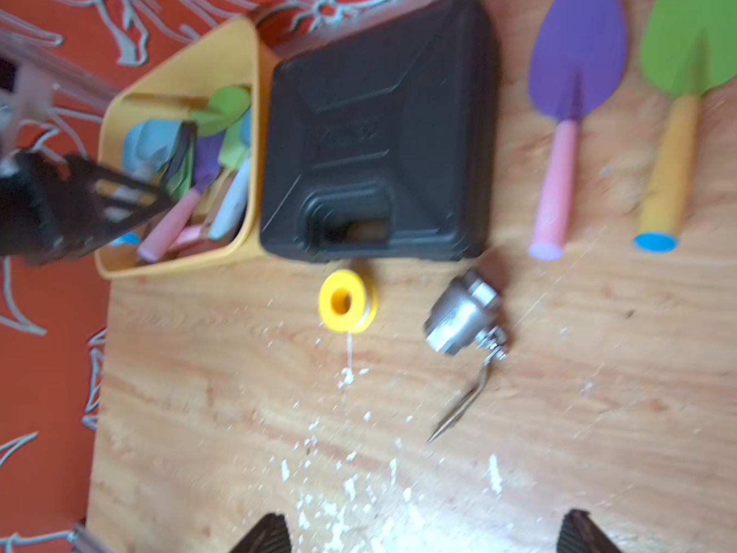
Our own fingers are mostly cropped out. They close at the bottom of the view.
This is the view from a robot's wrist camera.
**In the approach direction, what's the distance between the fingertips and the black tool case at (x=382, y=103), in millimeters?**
295 mm

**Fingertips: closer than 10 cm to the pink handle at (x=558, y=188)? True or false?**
false

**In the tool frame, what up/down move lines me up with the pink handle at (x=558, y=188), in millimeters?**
up: 48 mm

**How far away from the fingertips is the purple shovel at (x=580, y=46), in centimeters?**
34.8 cm

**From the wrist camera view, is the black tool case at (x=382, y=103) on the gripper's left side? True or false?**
true

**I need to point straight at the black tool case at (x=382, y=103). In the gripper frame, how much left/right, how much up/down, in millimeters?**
left: 38 mm and up: 102 mm

